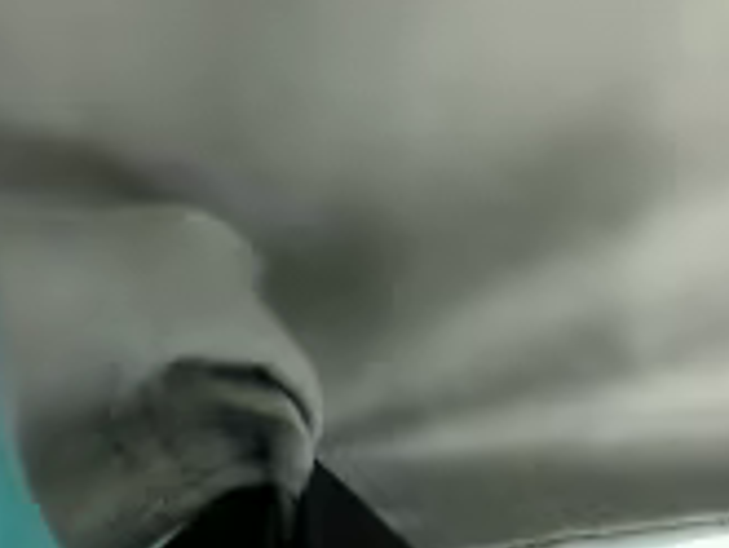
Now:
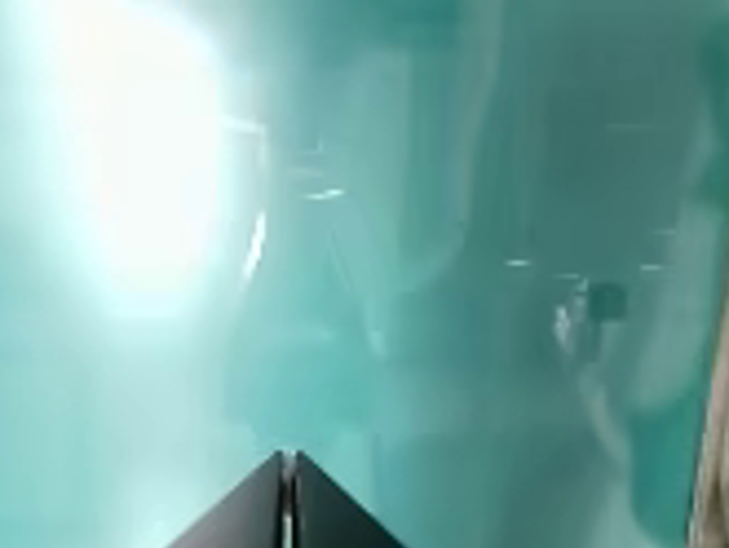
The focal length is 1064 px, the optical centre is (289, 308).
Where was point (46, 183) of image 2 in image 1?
out of view
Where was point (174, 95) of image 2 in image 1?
out of view
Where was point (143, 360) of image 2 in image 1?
out of view
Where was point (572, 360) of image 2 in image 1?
out of view
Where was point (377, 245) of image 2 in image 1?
out of view
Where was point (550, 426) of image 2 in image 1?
out of view
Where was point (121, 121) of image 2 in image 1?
out of view
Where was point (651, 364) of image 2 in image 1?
out of view
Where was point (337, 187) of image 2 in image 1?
out of view
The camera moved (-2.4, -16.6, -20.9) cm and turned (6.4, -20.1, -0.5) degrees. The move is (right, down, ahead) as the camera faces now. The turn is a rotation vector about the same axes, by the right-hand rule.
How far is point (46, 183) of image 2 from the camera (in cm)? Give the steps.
In image 1: out of view, so can't triangulate
Depth by eye ≈ 28.8 cm
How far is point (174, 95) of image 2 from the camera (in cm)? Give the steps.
In image 1: out of view, so can't triangulate
Depth by eye ≈ 27.6 cm
